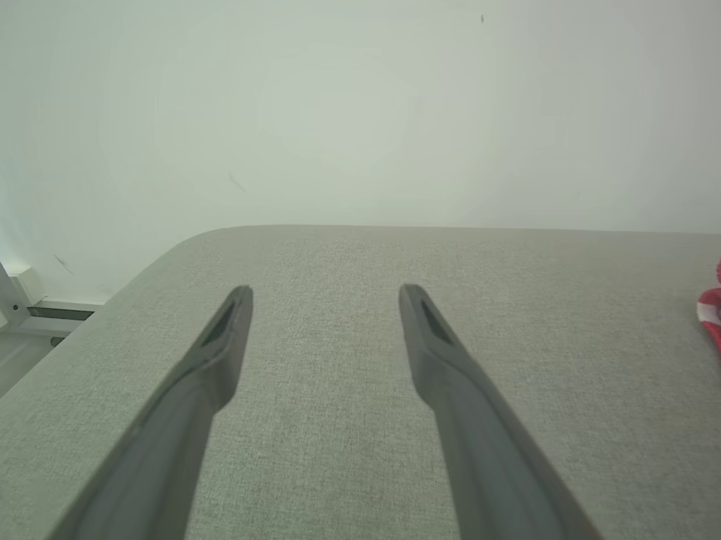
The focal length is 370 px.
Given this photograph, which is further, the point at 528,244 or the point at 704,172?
the point at 704,172

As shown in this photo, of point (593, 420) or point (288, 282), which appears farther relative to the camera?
point (288, 282)

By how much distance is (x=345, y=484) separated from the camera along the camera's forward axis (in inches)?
7.83

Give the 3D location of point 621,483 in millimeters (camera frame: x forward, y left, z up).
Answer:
(199, -140, -115)

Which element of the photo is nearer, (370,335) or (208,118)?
(370,335)

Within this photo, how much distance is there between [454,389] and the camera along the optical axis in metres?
0.08

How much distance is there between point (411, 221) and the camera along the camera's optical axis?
677mm

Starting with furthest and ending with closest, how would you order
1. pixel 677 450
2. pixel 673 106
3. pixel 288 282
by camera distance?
pixel 673 106, pixel 288 282, pixel 677 450

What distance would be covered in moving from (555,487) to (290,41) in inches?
25.65

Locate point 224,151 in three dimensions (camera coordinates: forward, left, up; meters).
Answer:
(0.644, 0.245, 0.214)

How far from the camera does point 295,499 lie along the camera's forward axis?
191mm

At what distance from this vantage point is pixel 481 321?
308 mm

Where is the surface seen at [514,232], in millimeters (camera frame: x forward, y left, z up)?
(472, -188, 45)

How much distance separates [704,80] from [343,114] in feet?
1.70

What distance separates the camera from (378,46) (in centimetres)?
56.0

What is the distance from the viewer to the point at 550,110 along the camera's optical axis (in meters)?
0.58

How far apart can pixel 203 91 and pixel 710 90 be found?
768 mm

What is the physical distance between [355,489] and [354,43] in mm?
589

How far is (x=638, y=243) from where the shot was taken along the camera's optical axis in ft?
1.45

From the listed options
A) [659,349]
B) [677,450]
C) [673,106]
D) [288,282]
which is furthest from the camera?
[673,106]

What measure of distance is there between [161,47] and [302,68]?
0.24 meters

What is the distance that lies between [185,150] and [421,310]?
0.68m

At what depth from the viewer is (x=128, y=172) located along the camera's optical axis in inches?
26.63
